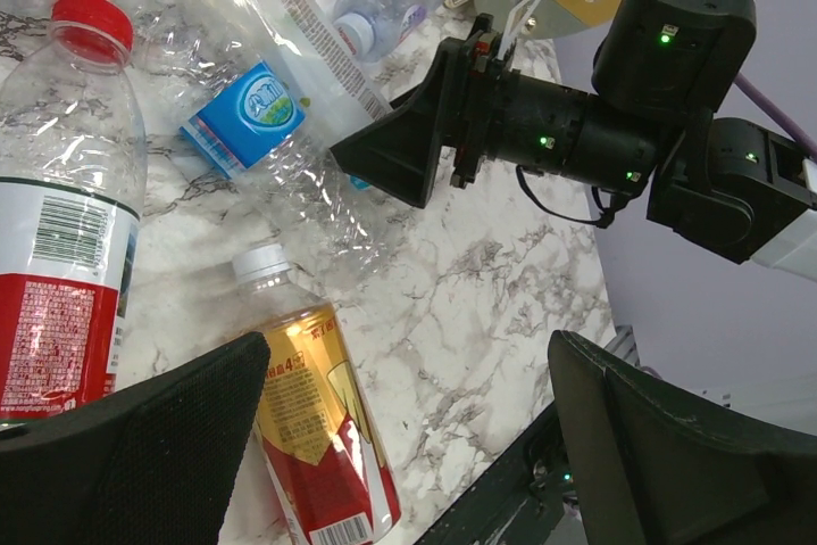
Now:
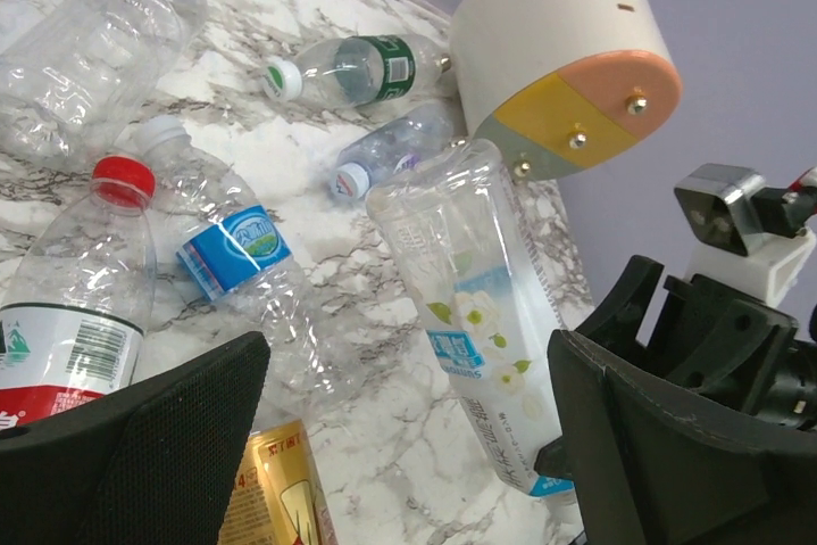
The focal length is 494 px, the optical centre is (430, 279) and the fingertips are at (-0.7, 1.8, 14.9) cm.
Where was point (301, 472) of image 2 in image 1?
[342, 353]
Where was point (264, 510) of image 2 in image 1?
[313, 390]
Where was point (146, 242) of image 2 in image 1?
[132, 109]
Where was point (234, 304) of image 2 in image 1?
[240, 181]
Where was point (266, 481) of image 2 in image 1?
[312, 364]
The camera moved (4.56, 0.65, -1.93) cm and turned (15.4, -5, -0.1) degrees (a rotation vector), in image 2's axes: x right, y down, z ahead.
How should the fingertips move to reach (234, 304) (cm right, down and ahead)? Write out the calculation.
Same point in image 1: (240, 181)
Lens distortion: small
Without the rotation = (240, 181) rotated by (-15.4, 5, 0.1) degrees = (291, 316)
Parallax in x = 291 - 234 = 57 px
Pixels from centre = 291 - 430 = -139 px
Depth = (focal length * move right - pixels from centre * move ahead) / parallax = (494 * 4.56 - (-139) * (-1.93)) / 57 = (2252.64 - 268.27) / 57 = 1984.37 / 57 = 34.8 cm
Right of the camera = (x - centre x) * depth / focal length = (234 - 430) * 34.8 / 494 = -13.8 cm
Down from the camera = (y - centre y) * depth / focal length = (304 - 279) * 34.8 / 494 = 1.8 cm
Offset = (right, down, depth) - fingertips = (-13.8, 1.8, 34.8) - (-0.7, 1.8, 14.9) = (-13.1, 0.0, 19.9) cm
Between the fingers? no
